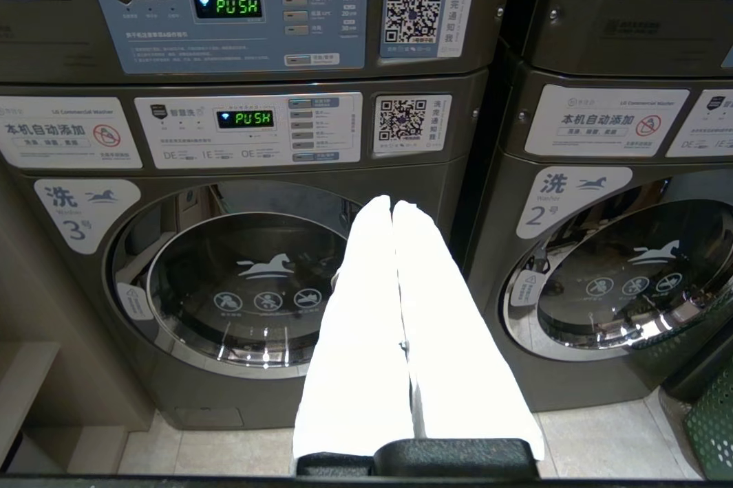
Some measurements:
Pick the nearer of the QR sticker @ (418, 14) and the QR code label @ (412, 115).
QR sticker
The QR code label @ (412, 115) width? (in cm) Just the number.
9.6
